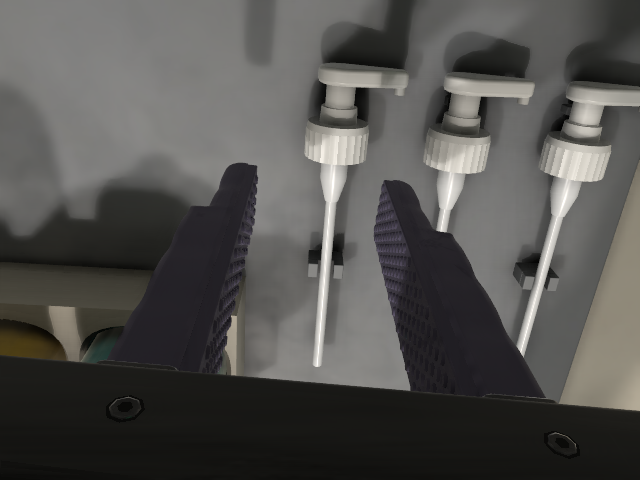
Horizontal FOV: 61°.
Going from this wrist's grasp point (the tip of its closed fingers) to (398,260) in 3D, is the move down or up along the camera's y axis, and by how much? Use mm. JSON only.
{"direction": "down", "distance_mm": 21}

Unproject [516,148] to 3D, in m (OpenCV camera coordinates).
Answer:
(0.097, -0.045, 0.267)

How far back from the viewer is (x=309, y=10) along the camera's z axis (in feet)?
0.786

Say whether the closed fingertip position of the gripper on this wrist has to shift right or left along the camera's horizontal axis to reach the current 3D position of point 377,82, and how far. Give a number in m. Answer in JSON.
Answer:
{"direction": "right", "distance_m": 0.026}

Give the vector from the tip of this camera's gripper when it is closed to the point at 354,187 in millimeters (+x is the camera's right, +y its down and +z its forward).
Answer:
(18, -12, 67)

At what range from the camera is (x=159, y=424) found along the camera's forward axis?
0.225ft

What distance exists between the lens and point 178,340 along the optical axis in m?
0.100

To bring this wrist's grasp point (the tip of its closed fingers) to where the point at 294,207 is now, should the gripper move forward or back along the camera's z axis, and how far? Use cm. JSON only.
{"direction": "forward", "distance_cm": 7.1}

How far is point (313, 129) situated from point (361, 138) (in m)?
0.022

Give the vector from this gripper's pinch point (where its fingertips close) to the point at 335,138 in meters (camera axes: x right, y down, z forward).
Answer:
(0.008, -0.029, 0.028)

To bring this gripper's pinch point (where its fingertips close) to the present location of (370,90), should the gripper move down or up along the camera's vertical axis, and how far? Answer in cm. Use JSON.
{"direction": "up", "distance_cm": 5.5}

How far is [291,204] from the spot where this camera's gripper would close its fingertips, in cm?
7.2

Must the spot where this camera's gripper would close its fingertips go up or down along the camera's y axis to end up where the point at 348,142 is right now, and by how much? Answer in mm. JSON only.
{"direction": "up", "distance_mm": 28}

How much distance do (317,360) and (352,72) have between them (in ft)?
0.509

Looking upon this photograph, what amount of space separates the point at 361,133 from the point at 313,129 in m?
0.021

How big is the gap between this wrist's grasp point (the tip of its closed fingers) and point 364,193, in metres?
0.073

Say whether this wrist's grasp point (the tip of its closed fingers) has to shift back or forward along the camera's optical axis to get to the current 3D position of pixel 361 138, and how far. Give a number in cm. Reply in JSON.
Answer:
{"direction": "forward", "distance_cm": 3.2}

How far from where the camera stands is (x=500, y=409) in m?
0.079

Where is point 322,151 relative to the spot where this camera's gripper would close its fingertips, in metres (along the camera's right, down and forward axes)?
(0.002, -0.024, 0.032)

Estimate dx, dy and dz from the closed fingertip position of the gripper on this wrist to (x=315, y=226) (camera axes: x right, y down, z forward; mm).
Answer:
(-1, 8, 76)
